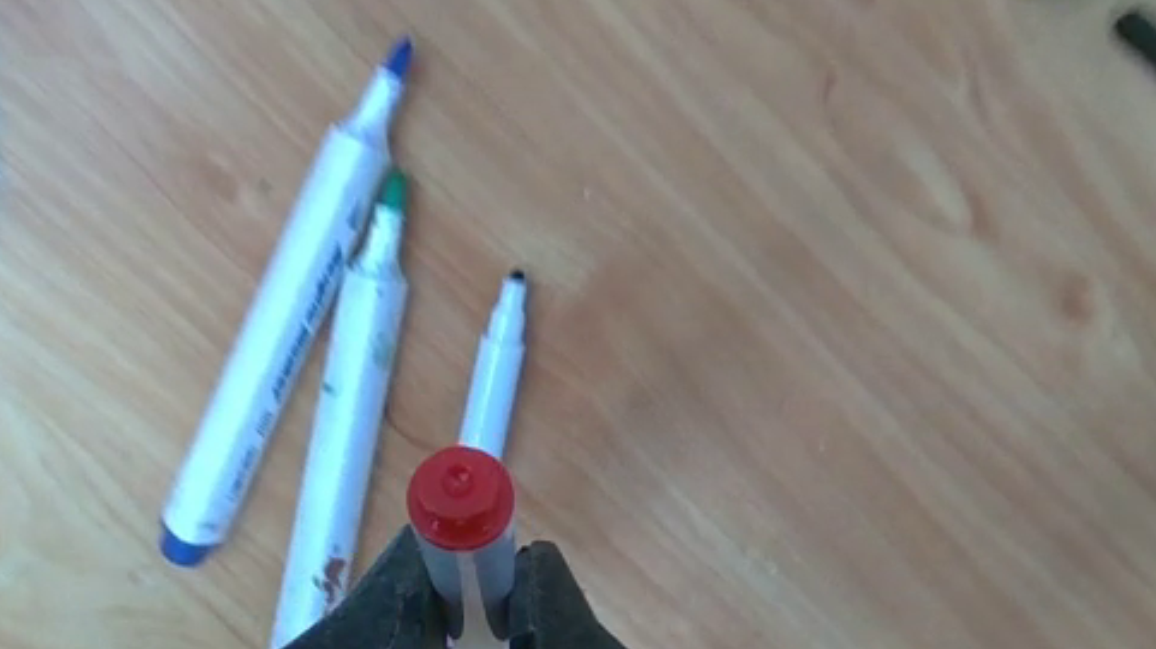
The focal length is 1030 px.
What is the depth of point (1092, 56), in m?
0.211
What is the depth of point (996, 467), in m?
0.233
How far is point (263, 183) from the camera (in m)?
0.201
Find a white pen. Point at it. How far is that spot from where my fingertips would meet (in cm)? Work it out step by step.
Where the fingertips would meet: at (479, 557), depth ≈ 14.9 cm
White pen: at (301, 280), depth ≈ 19.7 cm
Forward = object depth - fingertip depth = 19.7 - 14.9 = 4.8 cm
Right of the fingertips ≈ -3.6 cm
Down from the fingertips ≈ -4.7 cm
Total distance = √(forward² + right² + down²) = √(4.8² + (-3.6)² + (-4.7)²) = 7.6 cm
